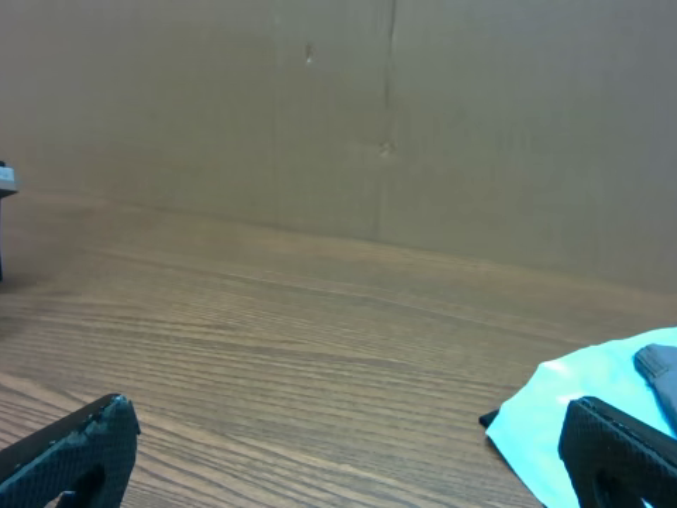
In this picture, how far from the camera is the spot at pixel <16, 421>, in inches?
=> 12.9 inches
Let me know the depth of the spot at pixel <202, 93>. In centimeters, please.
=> 61.8 centimeters
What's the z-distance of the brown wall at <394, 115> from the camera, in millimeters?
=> 566 millimeters
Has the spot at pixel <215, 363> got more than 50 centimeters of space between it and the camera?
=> no
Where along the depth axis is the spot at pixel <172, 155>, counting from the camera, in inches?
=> 26.5 inches
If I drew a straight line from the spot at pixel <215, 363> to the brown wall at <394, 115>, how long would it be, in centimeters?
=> 36.1 centimeters
